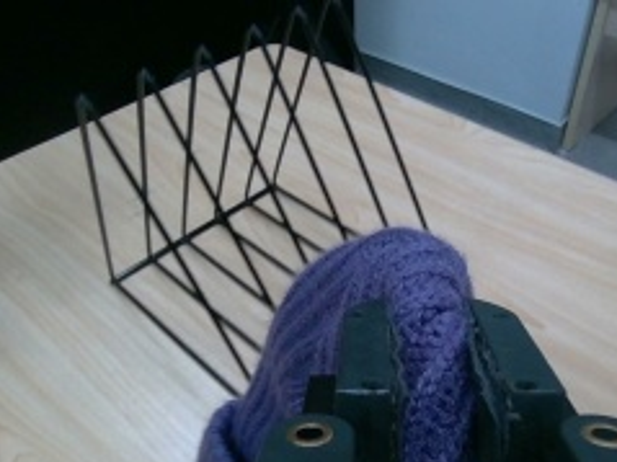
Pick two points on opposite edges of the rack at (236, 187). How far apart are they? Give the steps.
True size ≈ 27.5 cm
Opposite edges: (106, 266), (398, 147)
Size in pixels = sqrt((398 - 106)^2 + (266 - 147)^2) = 315 px
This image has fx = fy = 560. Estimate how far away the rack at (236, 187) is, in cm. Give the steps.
Depth = focal length * true size / size in pixels = 560 * 27.5 / 315 = 48.9 cm
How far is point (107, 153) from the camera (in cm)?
52.8
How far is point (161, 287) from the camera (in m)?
0.410
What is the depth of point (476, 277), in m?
0.413
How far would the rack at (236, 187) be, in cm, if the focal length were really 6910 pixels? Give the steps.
Depth = focal length * true size / size in pixels = 6910 * 27.5 / 315 = 603.3 cm
